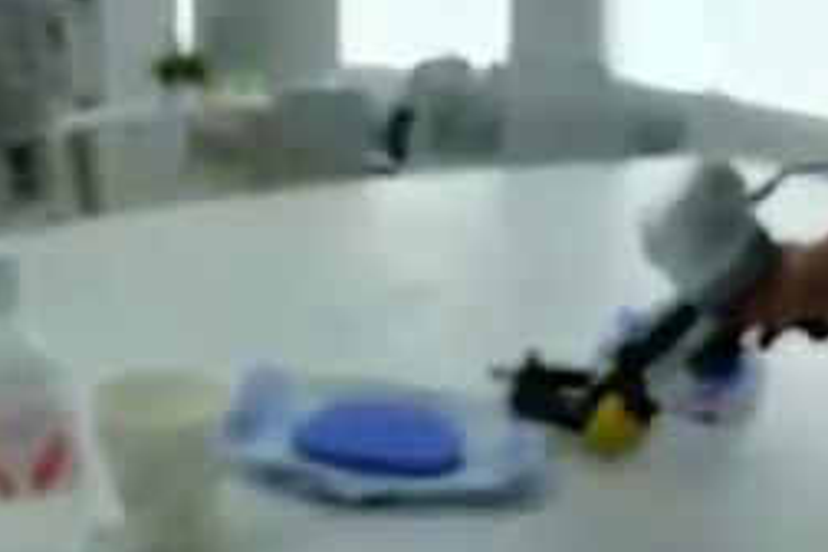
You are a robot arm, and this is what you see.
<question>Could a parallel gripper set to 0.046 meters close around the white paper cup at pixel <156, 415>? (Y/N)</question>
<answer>N.</answer>
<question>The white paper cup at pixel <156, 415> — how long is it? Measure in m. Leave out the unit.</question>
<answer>0.096</answer>
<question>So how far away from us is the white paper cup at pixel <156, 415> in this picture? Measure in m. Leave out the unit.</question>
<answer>0.336</answer>
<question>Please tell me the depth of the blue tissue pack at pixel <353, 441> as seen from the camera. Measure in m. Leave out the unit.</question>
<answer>0.439</answer>
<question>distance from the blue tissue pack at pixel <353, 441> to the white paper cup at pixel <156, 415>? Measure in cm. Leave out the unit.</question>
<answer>14.4</answer>
